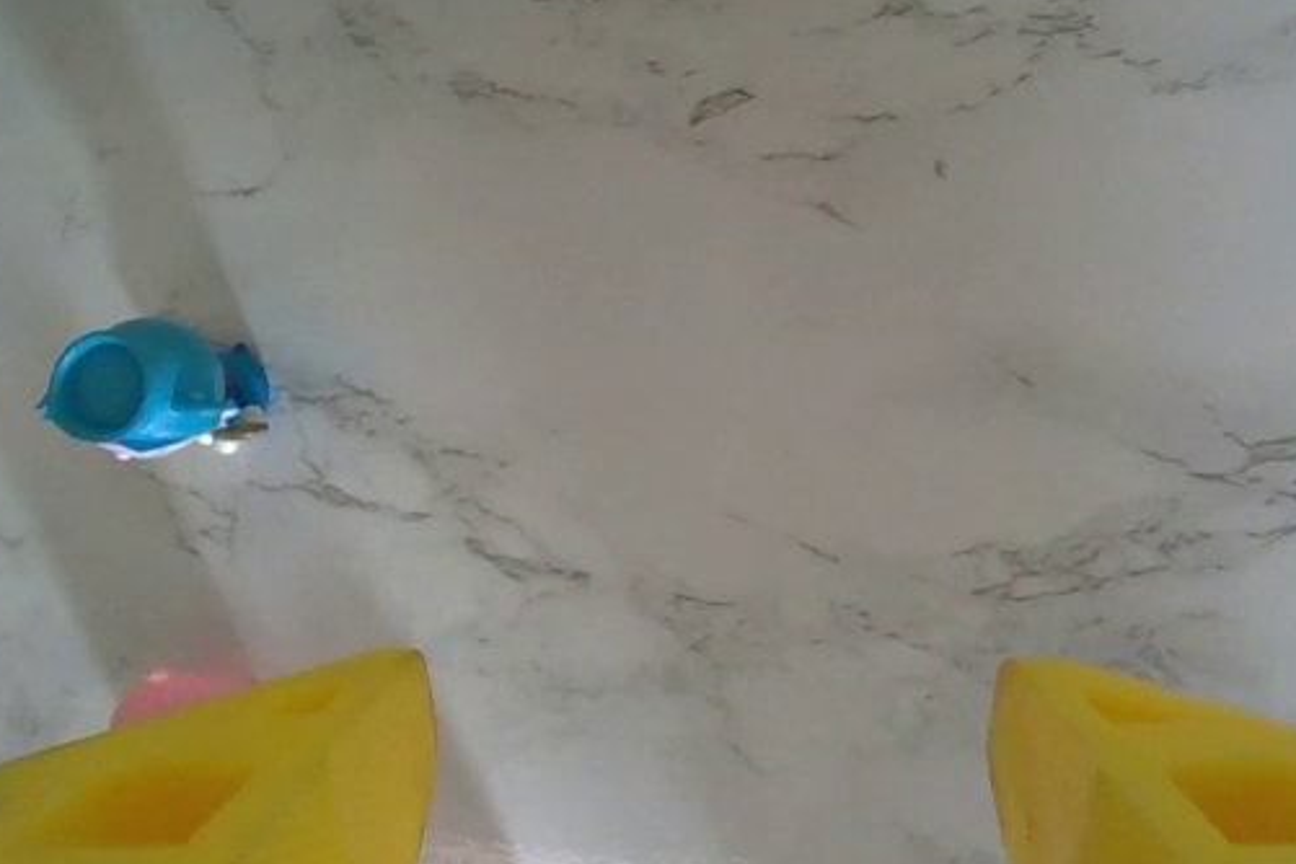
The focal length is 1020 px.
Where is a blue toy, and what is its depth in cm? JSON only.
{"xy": [140, 389], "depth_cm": 19.8}
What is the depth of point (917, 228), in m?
0.21
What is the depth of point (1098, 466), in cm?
20.0
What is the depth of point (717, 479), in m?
0.22
